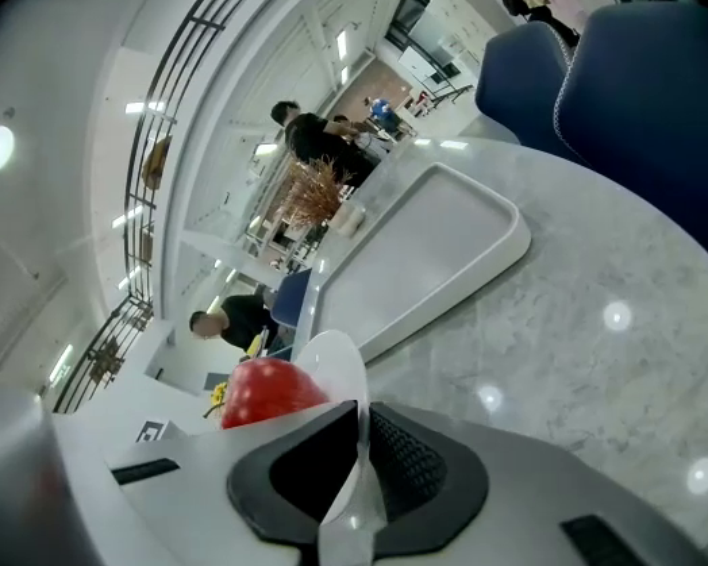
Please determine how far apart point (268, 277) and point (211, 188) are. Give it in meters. approx 1.976m
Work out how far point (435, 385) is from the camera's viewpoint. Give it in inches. 6.3in, roughly.
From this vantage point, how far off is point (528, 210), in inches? The camera is 6.4in from point (528, 210).
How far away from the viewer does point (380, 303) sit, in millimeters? Somewhere near 291mm.
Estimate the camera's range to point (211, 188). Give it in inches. 121.6in from the camera.
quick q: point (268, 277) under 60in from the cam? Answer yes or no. no
